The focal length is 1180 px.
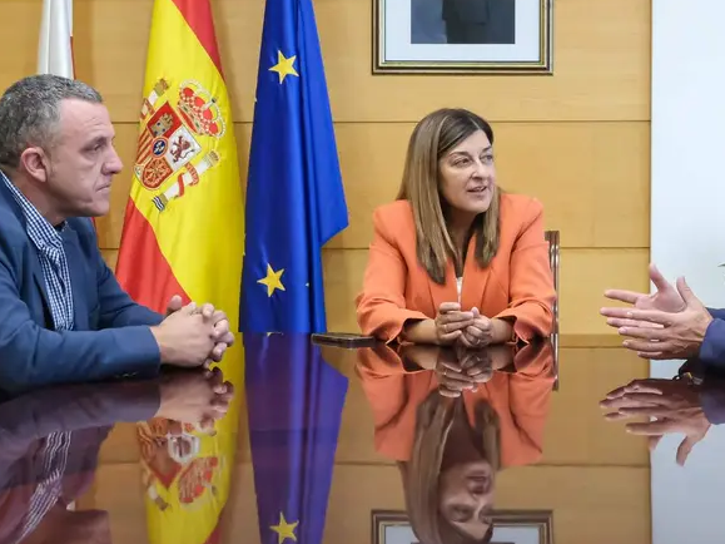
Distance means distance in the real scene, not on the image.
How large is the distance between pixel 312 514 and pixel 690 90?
147 inches

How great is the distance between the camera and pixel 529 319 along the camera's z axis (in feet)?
9.17

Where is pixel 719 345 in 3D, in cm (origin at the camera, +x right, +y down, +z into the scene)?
(62, 13, 200)

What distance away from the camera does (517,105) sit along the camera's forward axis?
175 inches

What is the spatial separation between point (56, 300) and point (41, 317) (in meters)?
0.06

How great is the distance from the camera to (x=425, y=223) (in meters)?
3.19

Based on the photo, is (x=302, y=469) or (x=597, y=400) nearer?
(x=302, y=469)

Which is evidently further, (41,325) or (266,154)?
(266,154)

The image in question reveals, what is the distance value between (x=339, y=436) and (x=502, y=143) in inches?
126

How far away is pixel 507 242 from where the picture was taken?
10.4ft

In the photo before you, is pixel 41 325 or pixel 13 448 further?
pixel 41 325

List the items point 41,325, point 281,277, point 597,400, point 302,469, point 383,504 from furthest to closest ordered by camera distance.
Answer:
point 281,277 > point 41,325 > point 597,400 > point 302,469 > point 383,504

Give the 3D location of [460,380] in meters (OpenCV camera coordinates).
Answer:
(0.16, 0.18, 1.95)

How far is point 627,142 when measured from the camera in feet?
14.6

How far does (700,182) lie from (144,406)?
10.4 ft

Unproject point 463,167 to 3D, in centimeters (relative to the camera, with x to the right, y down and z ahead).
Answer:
(28, -29, 322)

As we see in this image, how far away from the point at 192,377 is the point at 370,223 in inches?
98.1

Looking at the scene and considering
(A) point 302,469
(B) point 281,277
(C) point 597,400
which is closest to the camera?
(A) point 302,469

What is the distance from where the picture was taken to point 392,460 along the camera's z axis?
48.2 inches

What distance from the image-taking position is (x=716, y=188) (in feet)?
14.3

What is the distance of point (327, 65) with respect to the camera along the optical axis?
4514 mm

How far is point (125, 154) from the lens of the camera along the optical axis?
4592 millimetres

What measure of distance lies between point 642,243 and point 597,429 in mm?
3134
